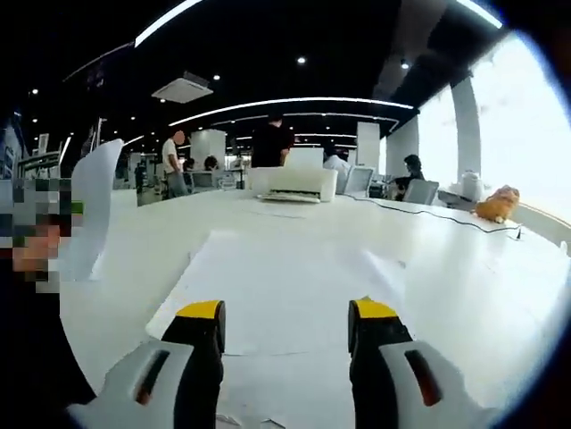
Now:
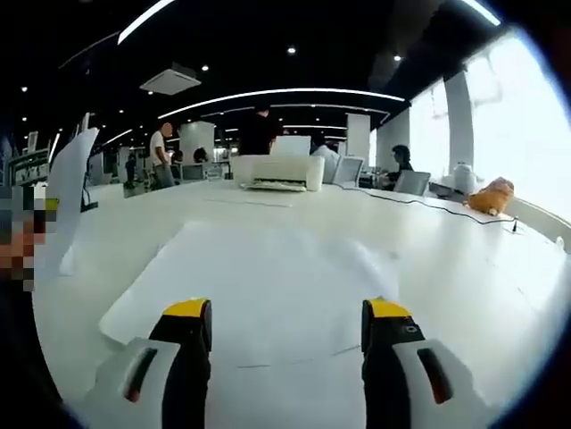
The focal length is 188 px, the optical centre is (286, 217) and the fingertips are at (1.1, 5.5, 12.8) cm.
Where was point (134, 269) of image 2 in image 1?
[164, 277]
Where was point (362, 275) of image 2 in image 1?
[371, 282]
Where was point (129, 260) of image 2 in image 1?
[158, 268]
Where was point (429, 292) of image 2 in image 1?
[434, 298]
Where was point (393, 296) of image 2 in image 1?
[400, 302]
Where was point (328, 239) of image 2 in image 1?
[341, 249]
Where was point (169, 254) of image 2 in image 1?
[202, 263]
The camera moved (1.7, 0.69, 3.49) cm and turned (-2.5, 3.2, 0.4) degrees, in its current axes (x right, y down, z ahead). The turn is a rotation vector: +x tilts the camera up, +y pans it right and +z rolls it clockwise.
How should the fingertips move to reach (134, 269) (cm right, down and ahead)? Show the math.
In image 1: (164, 277)
Lens distortion: too large to triangulate
Depth ≈ 17.4 cm
Right of the camera ≈ -19.2 cm
Down from the camera ≈ 6.6 cm
From the fingertips = (right, down, depth) - fingertips = (-19.2, 6.6, 17.4) - (1.1, 5.5, 12.8) = (-20.3, 1.1, 4.6) cm
Between the fingers? no
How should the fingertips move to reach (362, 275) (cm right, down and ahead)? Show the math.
In image 1: (371, 282)
Lens distortion: too large to triangulate
Depth ≈ 19.6 cm
Right of the camera ≈ 8.8 cm
Down from the camera ≈ 6.7 cm
From the fingertips = (right, down, depth) - fingertips = (8.8, 6.7, 19.6) - (1.1, 5.5, 12.8) = (7.7, 1.2, 6.8) cm
Between the fingers? no
